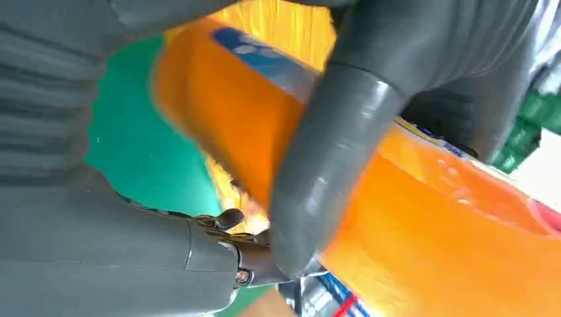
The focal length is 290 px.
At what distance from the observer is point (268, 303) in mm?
783

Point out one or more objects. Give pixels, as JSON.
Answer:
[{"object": "bottle", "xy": [238, 119]}]

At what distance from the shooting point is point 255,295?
2.513 ft

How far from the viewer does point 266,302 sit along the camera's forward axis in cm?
78.4

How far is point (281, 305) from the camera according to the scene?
78.7 cm
